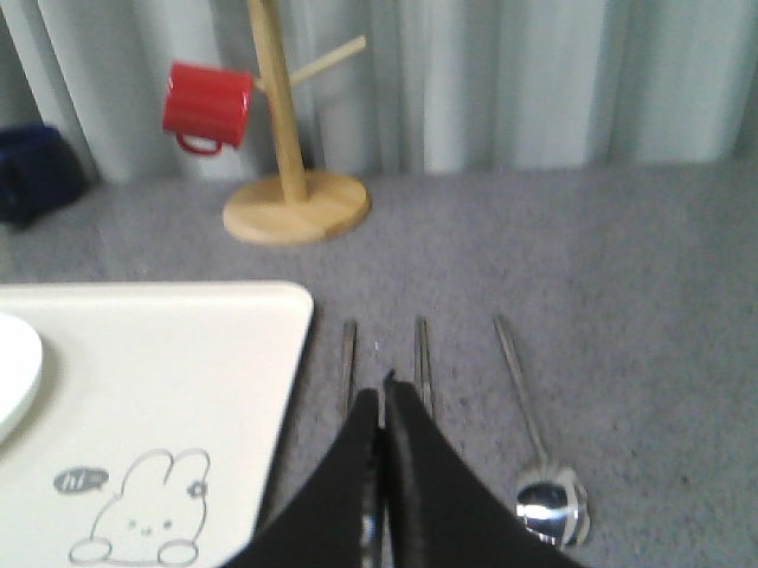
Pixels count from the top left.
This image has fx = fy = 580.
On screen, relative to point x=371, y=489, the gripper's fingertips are higher.
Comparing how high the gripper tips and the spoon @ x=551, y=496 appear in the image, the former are higher.
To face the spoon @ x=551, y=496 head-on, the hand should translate 3.5 inches to the right and 6.0 inches down.
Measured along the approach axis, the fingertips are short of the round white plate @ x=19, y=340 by 11.5 inches.
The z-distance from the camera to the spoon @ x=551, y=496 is 12.3 inches.
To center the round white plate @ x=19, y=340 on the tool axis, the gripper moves 10.6 inches to the left and 5.2 inches down.
